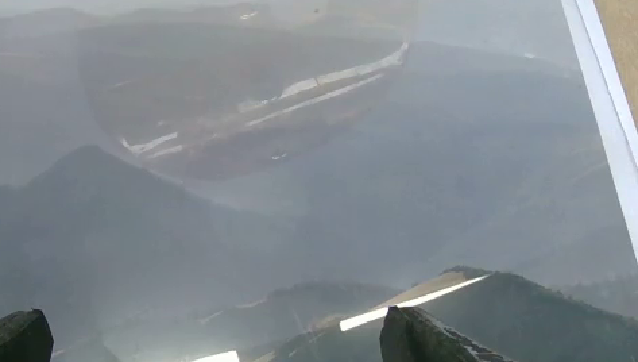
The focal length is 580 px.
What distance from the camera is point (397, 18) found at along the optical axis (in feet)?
0.843

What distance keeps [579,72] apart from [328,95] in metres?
0.096

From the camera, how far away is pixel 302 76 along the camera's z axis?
0.790ft

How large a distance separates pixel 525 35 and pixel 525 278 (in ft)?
0.352

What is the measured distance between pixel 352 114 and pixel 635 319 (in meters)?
0.116

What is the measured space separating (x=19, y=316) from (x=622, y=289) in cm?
17.5

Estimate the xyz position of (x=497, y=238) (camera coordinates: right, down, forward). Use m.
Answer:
(0.058, 0.019, 0.199)

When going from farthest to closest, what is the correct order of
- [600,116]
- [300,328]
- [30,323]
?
[600,116]
[300,328]
[30,323]

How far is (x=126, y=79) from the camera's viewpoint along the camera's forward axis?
0.802ft

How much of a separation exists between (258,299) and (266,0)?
143mm

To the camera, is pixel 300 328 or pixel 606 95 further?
pixel 606 95

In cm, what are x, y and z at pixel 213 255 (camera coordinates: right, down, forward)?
(-3.7, 2.6, 19.8)

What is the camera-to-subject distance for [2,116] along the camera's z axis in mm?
236

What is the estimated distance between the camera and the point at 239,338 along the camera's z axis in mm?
182

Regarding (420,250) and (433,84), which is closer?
(420,250)

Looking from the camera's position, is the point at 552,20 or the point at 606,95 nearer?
the point at 606,95

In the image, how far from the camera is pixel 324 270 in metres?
0.194

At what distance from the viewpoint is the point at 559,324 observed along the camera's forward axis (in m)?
0.183

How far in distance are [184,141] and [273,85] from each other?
43 millimetres

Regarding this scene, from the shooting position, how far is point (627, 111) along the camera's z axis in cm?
22.7

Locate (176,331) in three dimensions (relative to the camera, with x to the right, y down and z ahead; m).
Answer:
(-0.047, 0.049, 0.183)

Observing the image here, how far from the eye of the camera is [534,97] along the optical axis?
23.1 centimetres

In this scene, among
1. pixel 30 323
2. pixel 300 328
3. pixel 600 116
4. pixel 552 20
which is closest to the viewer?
pixel 30 323
